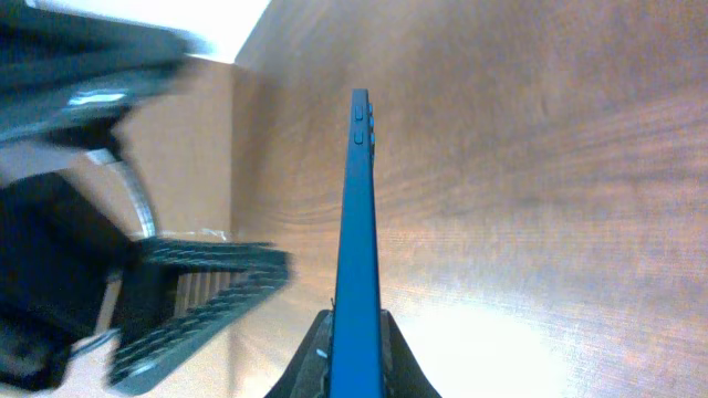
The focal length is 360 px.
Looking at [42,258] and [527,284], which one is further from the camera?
[527,284]

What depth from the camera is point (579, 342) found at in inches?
7.35

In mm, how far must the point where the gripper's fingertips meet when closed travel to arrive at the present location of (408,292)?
216

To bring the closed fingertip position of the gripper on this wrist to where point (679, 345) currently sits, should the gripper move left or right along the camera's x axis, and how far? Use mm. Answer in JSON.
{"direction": "right", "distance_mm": 142}

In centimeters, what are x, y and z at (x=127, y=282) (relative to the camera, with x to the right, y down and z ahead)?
(-9.9, 3.8, 15.9)

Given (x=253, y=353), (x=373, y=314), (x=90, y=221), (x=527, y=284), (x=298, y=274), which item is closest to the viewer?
(x=373, y=314)

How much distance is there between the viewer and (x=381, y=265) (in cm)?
33.5

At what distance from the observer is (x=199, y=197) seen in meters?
0.799

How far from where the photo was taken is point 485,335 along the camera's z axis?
23.6 cm

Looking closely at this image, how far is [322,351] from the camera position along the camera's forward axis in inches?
2.73

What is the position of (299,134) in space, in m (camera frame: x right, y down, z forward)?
(-0.073, -0.091, 0.512)

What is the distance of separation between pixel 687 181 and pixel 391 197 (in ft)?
0.671

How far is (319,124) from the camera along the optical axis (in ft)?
1.501

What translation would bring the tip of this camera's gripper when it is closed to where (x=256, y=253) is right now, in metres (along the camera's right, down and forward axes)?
(-0.042, -0.010, 0.064)

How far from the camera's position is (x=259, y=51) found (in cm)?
69.3

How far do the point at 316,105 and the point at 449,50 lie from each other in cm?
22.8

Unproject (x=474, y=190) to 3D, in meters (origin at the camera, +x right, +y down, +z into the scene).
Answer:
(0.085, -0.005, 0.249)

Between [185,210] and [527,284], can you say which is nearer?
[527,284]

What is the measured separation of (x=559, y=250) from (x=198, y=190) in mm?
756

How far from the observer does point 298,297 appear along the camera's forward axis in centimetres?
48.9

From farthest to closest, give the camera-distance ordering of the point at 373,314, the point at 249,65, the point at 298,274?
the point at 249,65
the point at 298,274
the point at 373,314

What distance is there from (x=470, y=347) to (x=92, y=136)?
25.2cm

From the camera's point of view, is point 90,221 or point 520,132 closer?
point 90,221

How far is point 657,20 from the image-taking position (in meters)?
0.164

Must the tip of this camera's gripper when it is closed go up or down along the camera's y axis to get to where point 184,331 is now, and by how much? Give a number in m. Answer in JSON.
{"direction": "down", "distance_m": 0.018}

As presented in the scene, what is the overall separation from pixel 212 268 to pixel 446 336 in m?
0.182

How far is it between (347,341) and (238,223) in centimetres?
74.2
